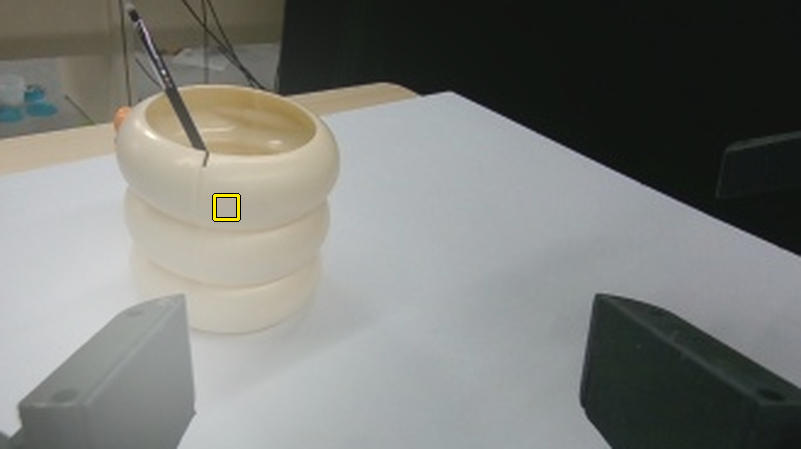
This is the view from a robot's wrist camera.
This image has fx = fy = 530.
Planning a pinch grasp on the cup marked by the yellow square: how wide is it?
95 millimeters

